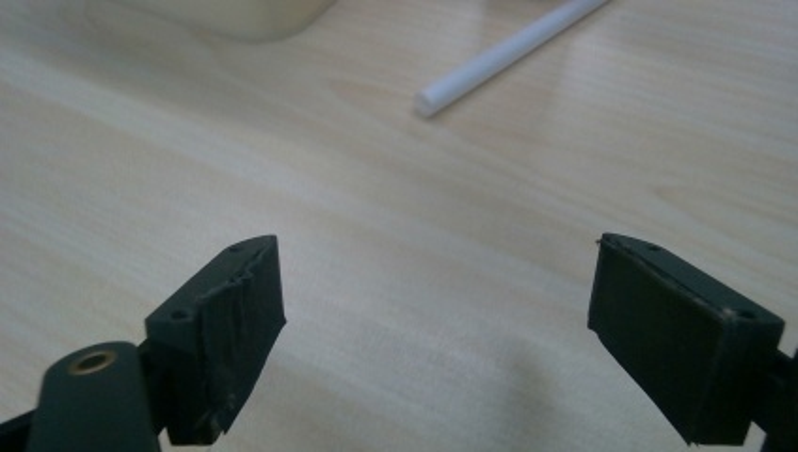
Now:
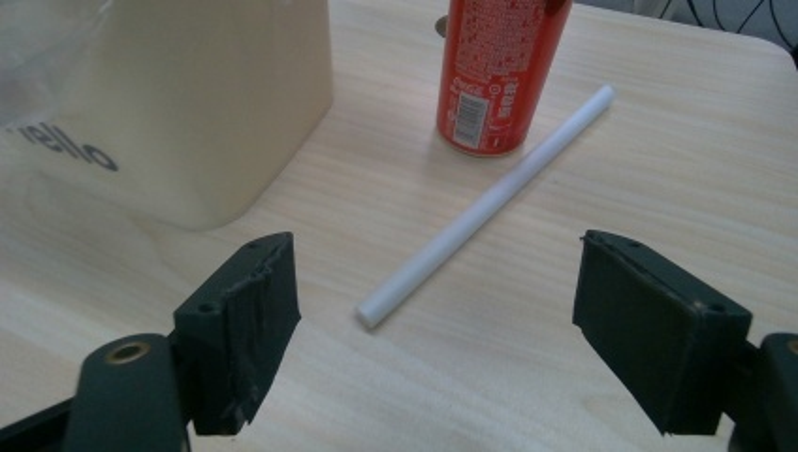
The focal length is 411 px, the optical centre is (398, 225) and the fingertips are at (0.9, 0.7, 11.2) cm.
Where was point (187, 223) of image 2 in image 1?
[246, 33]
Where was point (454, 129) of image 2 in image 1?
out of view
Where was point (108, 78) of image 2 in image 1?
out of view
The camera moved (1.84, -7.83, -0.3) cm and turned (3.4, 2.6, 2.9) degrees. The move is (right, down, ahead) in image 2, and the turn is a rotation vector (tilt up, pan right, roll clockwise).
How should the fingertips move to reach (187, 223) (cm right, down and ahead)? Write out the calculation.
In image 1: (246, 33)
Lens distortion: small
Without the rotation = (246, 33) rotated by (-3.4, -2.6, -2.9) degrees = (220, 67)
Parallax in y = 67 - 223 = -156 px
Pixels from centre = 67 - 225 = -158 px
Depth = (focal length * move down - pixels from centre * move ahead) / parallax = (411 * (-7.83) - (-158) * (-0.3)) / (-156) = (-3218.13 - 47.4) / (-156) = -3265.53 / (-156) = 20.9 cm
Right of the camera = (x - centre x) * depth / focal length = (187 - 398) * 20.9 / 411 = -10.7 cm
Down from the camera = (y - centre y) * depth / focal length = (223 - 225) * 20.9 / 411 = -0.1 cm
Offset = (right, down, depth) - fingertips = (-10.7, -0.1, 20.9) - (0.9, 0.7, 11.2) = (-11.6, -0.8, 9.7) cm
Between the fingers? no
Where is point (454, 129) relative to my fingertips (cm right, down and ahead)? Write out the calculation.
In image 1: out of view, so can't triangulate
Estimated depth ~ 23.2 cm
Right of the camera = (x - centre x) * depth / focal length = (454 - 398) * 23.2 / 411 = 3.2 cm
Down from the camera = (y - centre y) * depth / focal length = (129 - 225) * 23.2 / 411 = -5.4 cm
Offset = (right, down, depth) - fingertips = (3.2, -5.4, 23.2) - (0.9, 0.7, 11.2) = (2.3, -6.1, 12.0) cm
Between the fingers? no
